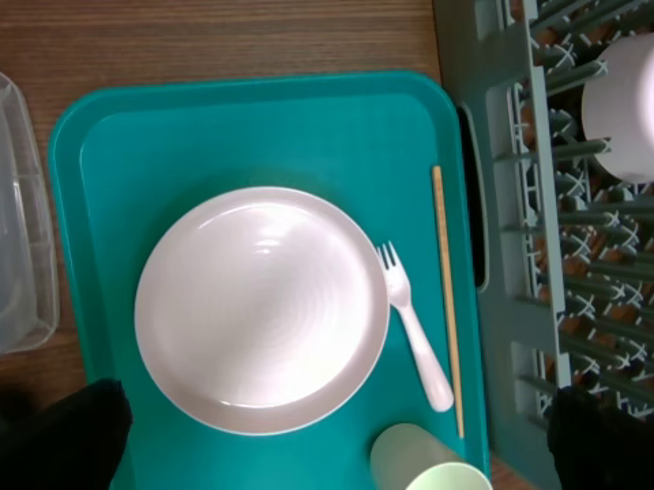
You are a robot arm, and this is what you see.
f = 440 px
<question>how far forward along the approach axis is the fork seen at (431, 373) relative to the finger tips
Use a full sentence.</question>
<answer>The fingertips would draw level with the fork seen at (431, 373) after a forward move of 21.8 cm.</answer>
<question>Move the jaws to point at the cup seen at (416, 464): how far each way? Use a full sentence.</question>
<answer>In the wrist camera view, aligning the jaws with the cup seen at (416, 464) takes a move of 5.3 cm to the right and 20.0 cm down.</answer>
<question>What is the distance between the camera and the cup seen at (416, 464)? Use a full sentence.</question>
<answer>The cup seen at (416, 464) is at a depth of 30.7 cm.</answer>
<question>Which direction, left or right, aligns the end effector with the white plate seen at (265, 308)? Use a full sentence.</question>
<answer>To grasp the white plate seen at (265, 308), the jaws have to slide left.</answer>
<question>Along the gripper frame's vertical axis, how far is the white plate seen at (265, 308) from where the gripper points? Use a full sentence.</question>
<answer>For the arm to point straight at the white plate seen at (265, 308), its up/down shift in the tool frame is 12.2 cm down.</answer>
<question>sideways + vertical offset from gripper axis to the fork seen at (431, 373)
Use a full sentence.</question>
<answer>To center the fork seen at (431, 373) on the tool axis, the gripper moves 7.7 cm to the right and 18.9 cm down.</answer>
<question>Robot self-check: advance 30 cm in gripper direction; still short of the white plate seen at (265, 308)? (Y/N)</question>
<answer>N.</answer>
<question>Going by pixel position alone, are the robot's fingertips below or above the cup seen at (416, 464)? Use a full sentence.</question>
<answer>In the photo, the robot's fingertips are above the cup seen at (416, 464).</answer>
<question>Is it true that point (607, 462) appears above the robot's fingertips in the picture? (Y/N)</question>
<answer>N.</answer>
